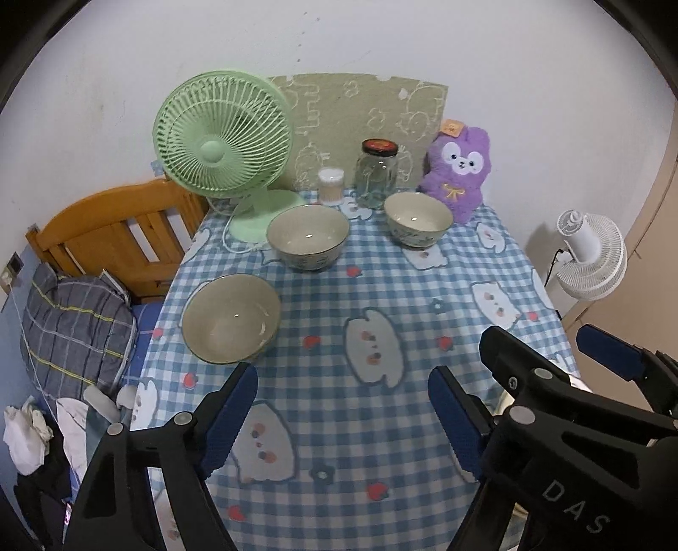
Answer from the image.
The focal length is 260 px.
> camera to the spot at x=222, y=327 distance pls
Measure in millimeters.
~313 millimeters
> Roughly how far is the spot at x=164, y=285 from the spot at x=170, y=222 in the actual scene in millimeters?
~289 millimeters
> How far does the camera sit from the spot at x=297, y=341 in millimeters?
~343 millimeters
